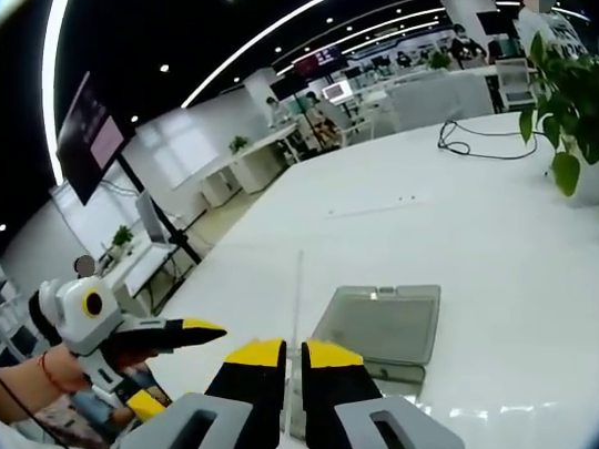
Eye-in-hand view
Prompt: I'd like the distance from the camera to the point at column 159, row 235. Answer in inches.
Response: 33.3

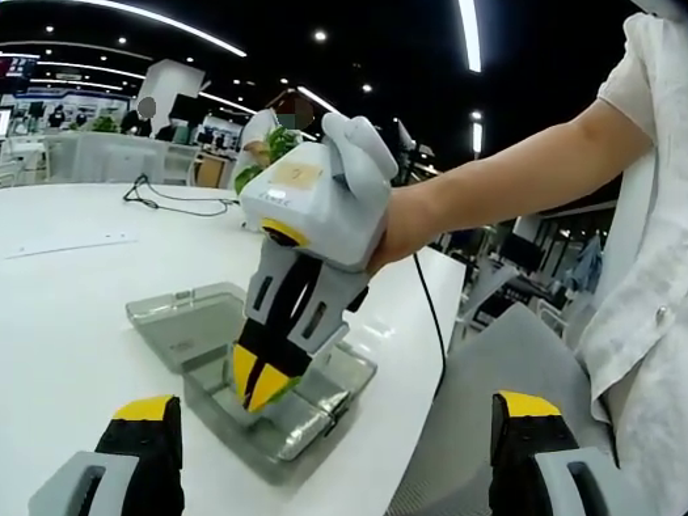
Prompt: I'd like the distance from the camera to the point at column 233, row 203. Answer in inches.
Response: 40.0

